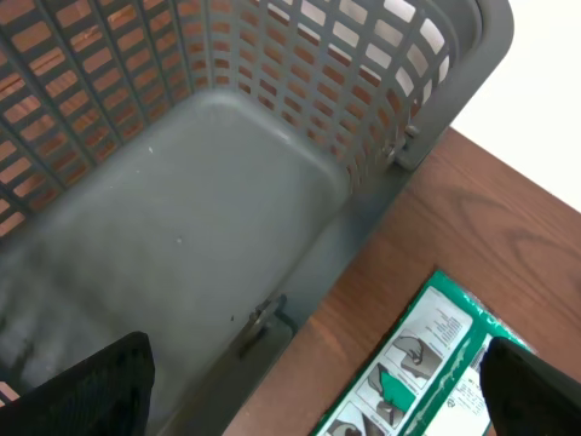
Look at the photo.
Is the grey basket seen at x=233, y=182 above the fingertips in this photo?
yes
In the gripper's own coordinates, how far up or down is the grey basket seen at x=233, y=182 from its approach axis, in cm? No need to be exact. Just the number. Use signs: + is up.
-9
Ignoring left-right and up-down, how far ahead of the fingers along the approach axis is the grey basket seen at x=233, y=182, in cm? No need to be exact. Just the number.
36
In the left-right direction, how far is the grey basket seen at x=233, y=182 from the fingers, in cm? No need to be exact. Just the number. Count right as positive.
-10
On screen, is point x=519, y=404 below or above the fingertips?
below
